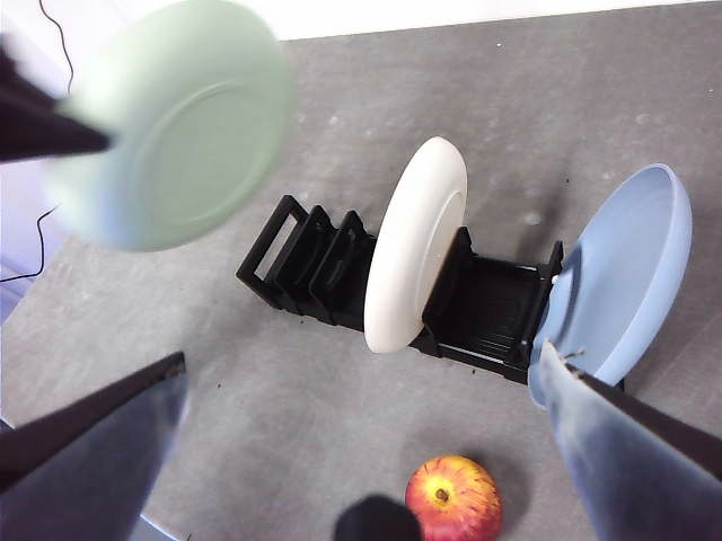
The gripper's vertical error to the apple, expressed in its own frame, is 22.4 cm down.
In this image, the apple sits on the gripper's right.
Looking down the gripper's axis, the fingertips are behind the apple by 17.9 cm.
